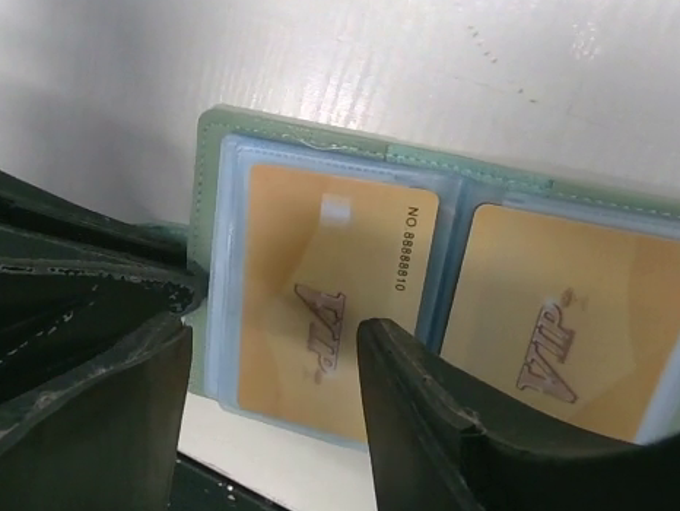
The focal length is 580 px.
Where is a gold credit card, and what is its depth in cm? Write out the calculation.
Location: (336, 259)
Endpoints: (244, 288), (416, 319)
Span in the image = √((416 − 244)² + (319 − 288)²) = 175 px
Actual span ≈ 5.3 cm
Depth = focal length × actual span / span in the image = 580 × 5.3 / 175 = 17.6 cm
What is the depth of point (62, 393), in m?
0.089
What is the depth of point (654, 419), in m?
0.153
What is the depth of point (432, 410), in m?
0.084
